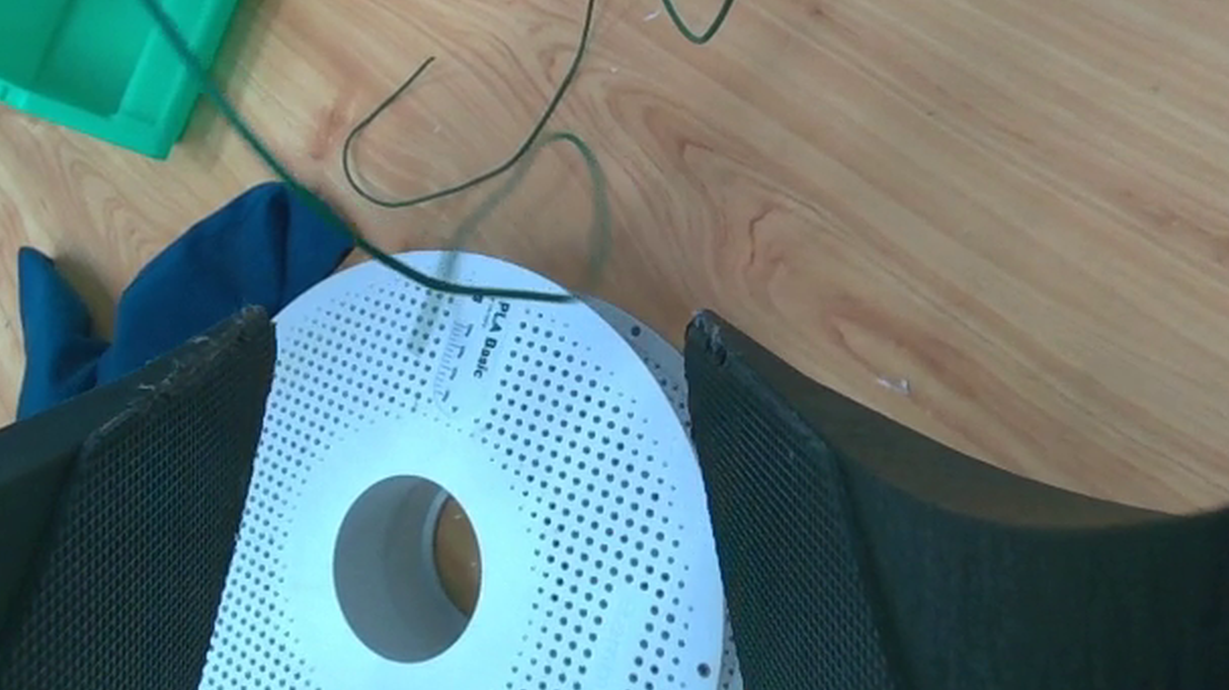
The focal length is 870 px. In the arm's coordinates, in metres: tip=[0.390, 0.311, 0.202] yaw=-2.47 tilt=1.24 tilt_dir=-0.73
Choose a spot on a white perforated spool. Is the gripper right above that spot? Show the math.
White perforated spool: at (490, 395)
Where the gripper would land: (663, 403)
Error right in the picture ≈ -0.054 m
Error up in the picture ≈ 0.005 m
Picture right, in the arm's axes = (cos(yaw), sin(yaw)) = (cos(-2.47), sin(-2.47)) = (-0.783, -0.622)
Picture up, in the arm's axes = (-sin(yaw), cos(yaw)) = (0.622, -0.783)
Move = error right · picture right + error up · picture up = -0.054 · (-0.783, -0.622) + 0.005 · (0.622, -0.783) = (0.045, 0.030) m
Goal = tip + move = (0.390, 0.311) + (0.045, 0.030) = (0.435, 0.341) m
Distance to move = √(0.045² + 0.030²) = 0.054 m
Lined up (within 0.02 m)? 0.054 ≥ 0.02, so no
